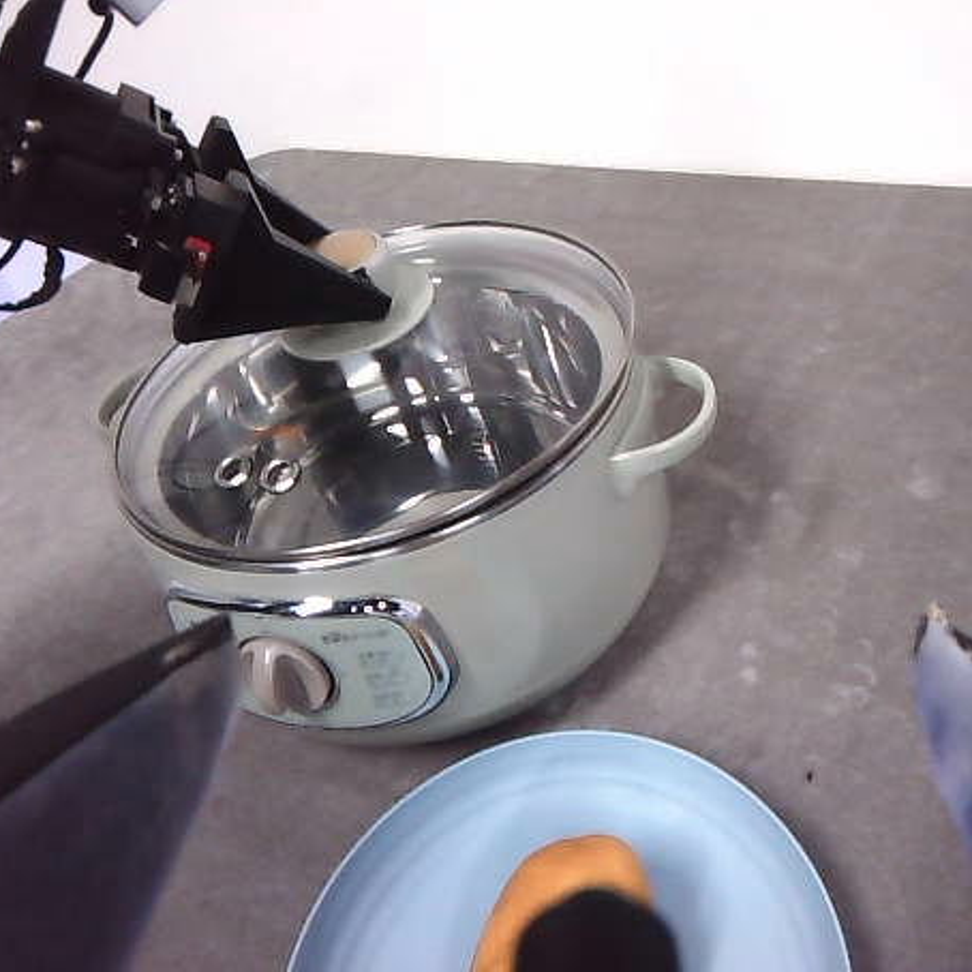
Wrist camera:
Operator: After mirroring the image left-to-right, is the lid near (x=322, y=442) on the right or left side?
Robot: right
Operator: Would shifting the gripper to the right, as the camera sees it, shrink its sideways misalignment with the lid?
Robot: no
